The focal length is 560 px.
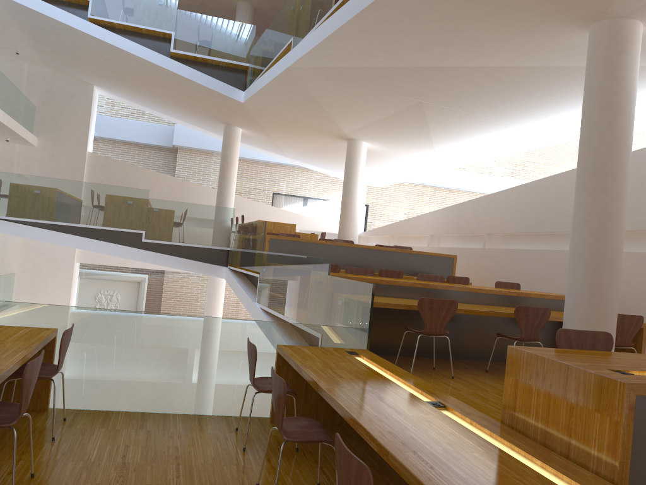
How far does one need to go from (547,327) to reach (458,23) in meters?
3.44

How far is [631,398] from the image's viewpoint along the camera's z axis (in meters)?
2.09

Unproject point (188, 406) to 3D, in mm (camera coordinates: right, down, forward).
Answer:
(-1052, 1278, 4369)

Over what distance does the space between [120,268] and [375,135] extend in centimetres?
785

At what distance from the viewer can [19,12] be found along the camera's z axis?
33.8 feet

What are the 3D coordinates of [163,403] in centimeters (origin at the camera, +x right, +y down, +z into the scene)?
(-123, 125, 433)

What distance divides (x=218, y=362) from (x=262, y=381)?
508 mm

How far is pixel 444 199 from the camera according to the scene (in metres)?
11.7

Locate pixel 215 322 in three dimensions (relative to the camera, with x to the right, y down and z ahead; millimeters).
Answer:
(-848, 629, 4410)

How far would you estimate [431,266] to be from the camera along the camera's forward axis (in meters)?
9.11

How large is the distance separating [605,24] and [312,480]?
14.6 feet

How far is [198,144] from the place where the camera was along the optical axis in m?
15.2

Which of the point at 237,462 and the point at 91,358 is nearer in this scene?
the point at 237,462

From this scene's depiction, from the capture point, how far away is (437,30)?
5.67 m

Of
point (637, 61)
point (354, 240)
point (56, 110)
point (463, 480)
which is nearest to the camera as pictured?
point (463, 480)

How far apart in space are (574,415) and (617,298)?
2919 mm

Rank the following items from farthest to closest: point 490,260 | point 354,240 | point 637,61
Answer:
1. point 354,240
2. point 490,260
3. point 637,61

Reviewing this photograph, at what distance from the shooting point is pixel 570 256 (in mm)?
4981

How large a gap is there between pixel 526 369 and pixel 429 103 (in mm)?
6263

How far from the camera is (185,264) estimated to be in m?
10.6

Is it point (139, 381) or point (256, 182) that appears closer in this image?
point (139, 381)

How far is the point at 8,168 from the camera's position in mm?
13742

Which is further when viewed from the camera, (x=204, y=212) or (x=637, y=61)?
(x=204, y=212)
